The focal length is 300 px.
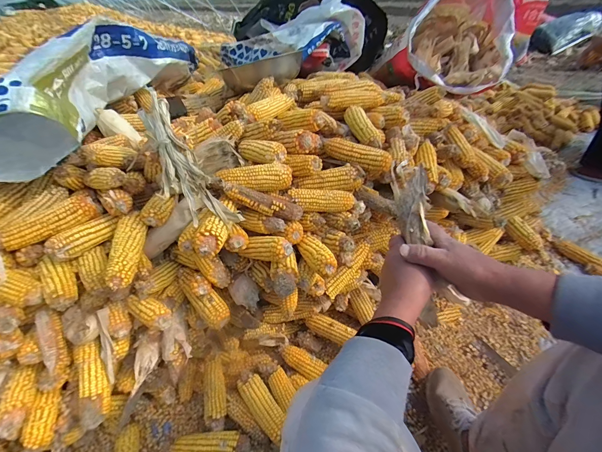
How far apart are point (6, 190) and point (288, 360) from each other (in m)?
0.714

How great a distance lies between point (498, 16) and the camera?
3.300ft

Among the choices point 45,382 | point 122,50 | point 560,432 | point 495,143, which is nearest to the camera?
point 560,432

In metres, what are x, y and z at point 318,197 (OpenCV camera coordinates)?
(0.037, -0.059, 0.630)

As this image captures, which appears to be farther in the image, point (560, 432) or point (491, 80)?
point (491, 80)

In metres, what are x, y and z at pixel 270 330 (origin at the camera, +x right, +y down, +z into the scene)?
(-0.081, 0.277, 0.792)

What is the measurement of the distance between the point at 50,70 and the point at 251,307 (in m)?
0.580

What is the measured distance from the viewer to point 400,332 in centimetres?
32.6

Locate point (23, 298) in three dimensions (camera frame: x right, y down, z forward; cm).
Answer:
(-48.3, 12.5, 51.8)

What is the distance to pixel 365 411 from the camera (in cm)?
26.4

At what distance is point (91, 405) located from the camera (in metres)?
0.549

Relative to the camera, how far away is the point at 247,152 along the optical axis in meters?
0.653

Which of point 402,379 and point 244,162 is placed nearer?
point 402,379

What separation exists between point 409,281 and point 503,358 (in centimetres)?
66.7

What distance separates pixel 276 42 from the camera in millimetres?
1064

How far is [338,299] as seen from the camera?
0.773 m

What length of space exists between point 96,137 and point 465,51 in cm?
115.5

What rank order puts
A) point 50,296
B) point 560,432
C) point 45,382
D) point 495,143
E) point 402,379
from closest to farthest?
point 402,379 → point 560,432 → point 50,296 → point 45,382 → point 495,143

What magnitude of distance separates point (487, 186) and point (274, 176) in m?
0.616

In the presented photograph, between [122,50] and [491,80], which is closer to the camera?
[122,50]

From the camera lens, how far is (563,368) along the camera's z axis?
0.380 m

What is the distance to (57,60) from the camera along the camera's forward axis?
572 mm

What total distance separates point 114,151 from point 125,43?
35.9 cm
